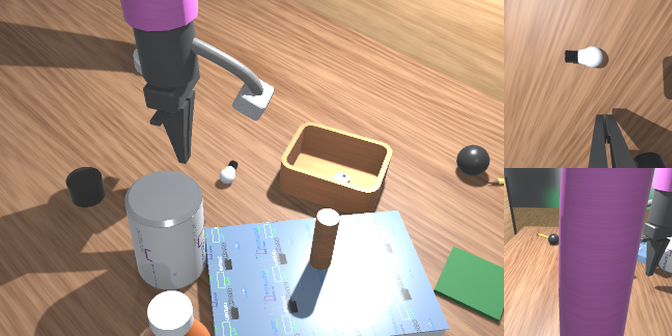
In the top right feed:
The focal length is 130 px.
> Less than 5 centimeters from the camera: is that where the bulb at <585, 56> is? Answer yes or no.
no
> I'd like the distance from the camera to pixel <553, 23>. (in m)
0.122
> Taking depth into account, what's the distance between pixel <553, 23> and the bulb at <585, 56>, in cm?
4.3
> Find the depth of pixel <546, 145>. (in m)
0.187
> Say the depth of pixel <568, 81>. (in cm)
14.5
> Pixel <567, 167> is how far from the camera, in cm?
20.4
